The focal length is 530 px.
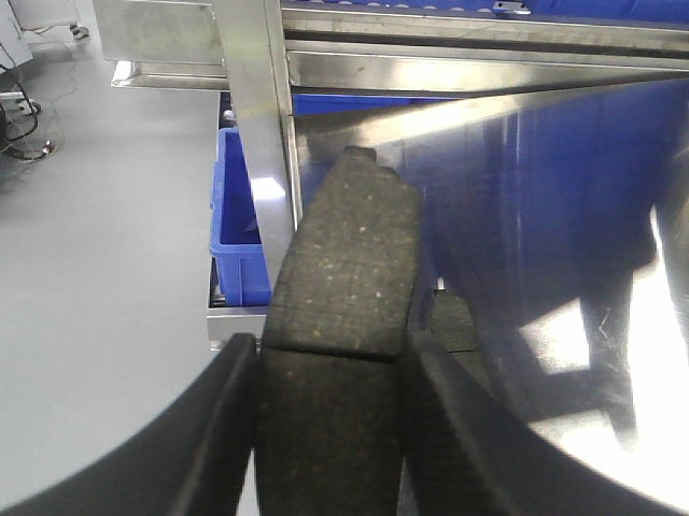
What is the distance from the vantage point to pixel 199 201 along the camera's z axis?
5.515 ft

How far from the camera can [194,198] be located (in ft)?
5.541

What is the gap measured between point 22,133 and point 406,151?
186.7 centimetres

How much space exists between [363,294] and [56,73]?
2563mm

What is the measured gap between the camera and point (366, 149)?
0.151 meters

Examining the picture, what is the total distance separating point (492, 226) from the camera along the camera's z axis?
0.455 m

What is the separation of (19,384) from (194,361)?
0.400 metres

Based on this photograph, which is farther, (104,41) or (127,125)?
(127,125)

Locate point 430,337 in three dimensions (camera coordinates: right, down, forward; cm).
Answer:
(2.1, 2.2, 11.6)

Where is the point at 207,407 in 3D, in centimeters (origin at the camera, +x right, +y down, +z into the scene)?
(-2.0, 2.8, 8.5)

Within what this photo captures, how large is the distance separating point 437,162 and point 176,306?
3.412 feet

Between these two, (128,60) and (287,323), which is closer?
(287,323)

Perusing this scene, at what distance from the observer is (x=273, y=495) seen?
109mm

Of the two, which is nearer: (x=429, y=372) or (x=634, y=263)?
(x=429, y=372)

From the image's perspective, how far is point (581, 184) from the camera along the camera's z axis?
0.490 metres

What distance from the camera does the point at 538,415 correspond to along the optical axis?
1.092 ft

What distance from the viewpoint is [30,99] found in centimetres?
213.2

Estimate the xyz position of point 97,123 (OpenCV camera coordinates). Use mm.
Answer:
(-881, -419, 2008)

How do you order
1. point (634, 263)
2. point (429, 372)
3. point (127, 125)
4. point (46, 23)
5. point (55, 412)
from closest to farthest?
point (429, 372) → point (634, 263) → point (55, 412) → point (127, 125) → point (46, 23)

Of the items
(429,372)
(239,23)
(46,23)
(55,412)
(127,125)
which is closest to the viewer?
(429,372)

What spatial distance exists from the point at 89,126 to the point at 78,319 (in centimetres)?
92.0

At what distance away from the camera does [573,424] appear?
328mm

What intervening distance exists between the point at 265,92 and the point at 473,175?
0.768 feet
